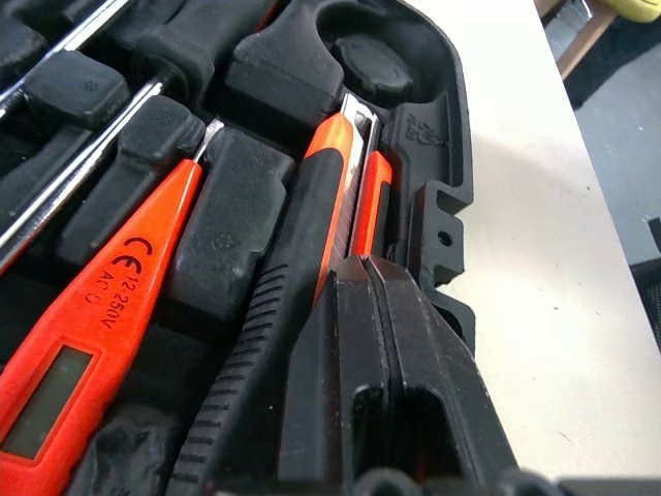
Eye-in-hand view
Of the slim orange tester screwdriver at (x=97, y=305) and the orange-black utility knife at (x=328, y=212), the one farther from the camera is the orange-black utility knife.
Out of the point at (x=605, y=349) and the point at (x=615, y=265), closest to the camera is the point at (x=605, y=349).
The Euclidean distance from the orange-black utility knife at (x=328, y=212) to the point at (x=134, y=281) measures 4.8 cm.
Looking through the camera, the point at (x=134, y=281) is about 8.2 cm away.
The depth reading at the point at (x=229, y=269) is 9.1 cm.
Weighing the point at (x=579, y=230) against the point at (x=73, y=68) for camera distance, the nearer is the point at (x=73, y=68).
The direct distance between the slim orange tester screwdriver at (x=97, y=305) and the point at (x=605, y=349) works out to 17.4 cm.
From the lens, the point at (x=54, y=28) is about 10.8 cm away.
